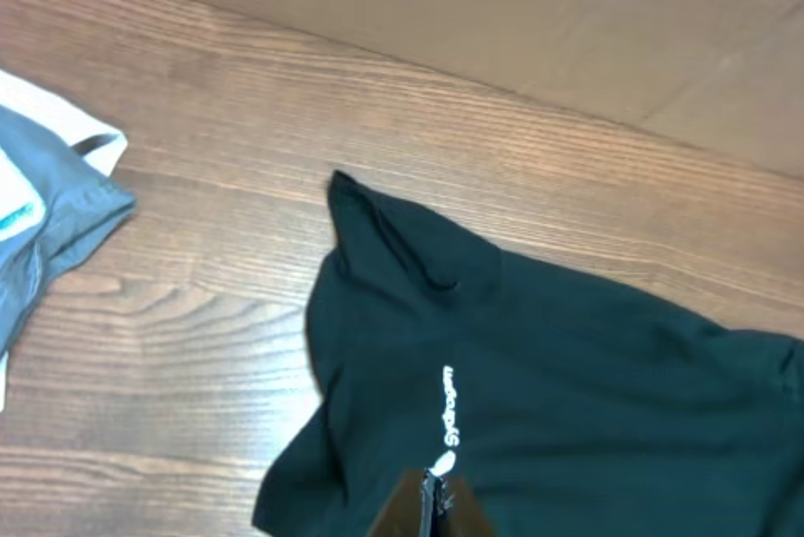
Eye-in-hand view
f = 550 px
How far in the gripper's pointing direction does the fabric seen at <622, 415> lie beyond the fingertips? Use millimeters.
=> 334 mm
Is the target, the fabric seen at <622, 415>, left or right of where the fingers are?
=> right
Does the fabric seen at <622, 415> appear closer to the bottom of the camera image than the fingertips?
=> no
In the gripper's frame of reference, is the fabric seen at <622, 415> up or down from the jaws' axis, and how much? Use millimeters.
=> 242 mm down
